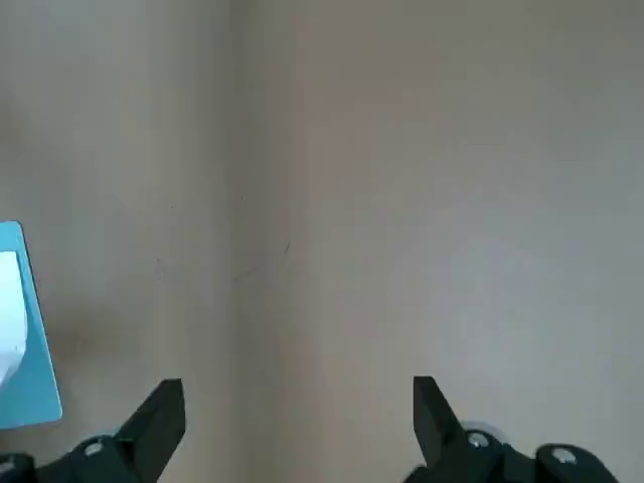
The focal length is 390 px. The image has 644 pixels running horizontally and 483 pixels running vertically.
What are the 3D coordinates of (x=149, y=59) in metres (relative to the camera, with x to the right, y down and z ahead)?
(-0.246, -0.259, 0.547)

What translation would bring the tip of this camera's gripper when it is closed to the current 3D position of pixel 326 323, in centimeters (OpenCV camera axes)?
(1.3, 6.7, 43.8)

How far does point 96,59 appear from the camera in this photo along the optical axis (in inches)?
21.41

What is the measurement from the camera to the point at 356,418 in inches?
23.90

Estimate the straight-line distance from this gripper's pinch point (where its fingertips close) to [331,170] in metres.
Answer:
0.446

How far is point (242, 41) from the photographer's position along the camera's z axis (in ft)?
1.801

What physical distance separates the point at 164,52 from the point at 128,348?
435 mm

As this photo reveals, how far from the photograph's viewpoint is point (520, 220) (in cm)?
58.6

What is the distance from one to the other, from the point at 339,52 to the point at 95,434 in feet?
2.220

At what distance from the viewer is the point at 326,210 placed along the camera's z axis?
578 millimetres

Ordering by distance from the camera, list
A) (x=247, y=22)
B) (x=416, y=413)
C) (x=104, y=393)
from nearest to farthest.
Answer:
(x=416, y=413) < (x=247, y=22) < (x=104, y=393)

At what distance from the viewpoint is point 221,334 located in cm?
58.7

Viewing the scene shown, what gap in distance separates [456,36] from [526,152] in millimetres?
198

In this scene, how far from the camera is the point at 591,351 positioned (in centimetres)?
60.7

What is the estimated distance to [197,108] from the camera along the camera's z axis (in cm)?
55.6

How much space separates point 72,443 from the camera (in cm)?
59.0

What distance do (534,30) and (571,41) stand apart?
0.183 ft

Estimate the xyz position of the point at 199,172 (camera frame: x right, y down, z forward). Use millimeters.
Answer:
(-179, -103, 565)

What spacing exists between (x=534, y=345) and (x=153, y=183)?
2.062 ft

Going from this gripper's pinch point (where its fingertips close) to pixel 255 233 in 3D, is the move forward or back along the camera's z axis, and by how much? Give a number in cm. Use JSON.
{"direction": "forward", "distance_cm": 42.0}

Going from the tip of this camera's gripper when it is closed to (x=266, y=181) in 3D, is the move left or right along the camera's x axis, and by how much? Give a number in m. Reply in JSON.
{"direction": "left", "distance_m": 0.075}

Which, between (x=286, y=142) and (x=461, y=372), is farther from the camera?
(x=461, y=372)

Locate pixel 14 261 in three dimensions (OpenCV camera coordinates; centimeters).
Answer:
(-44.6, 2.6, 55.8)

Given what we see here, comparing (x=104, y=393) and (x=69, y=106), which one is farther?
(x=104, y=393)

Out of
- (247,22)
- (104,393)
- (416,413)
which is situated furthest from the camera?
(104,393)

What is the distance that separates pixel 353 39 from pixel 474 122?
212 mm

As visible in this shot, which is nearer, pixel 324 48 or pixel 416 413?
pixel 416 413
